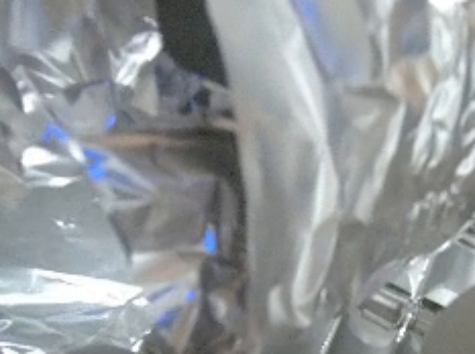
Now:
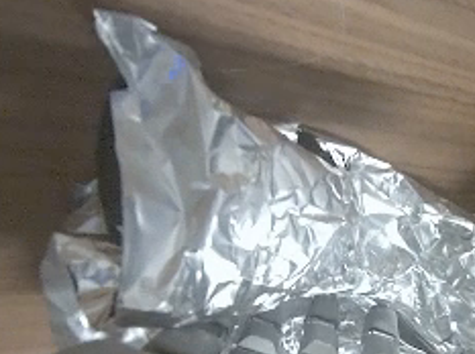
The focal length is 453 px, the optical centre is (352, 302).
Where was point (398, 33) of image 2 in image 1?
out of view
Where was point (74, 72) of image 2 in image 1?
out of view
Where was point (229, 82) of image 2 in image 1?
out of view
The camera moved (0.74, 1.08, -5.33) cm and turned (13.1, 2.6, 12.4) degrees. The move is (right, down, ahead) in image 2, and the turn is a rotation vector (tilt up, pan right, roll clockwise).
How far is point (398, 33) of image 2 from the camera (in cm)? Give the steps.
Same point in image 1: out of view, so can't triangulate
Estimated depth ≈ 16.9 cm
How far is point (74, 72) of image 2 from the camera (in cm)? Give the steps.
Same point in image 1: out of view, so can't triangulate
Estimated depth ≈ 13.7 cm
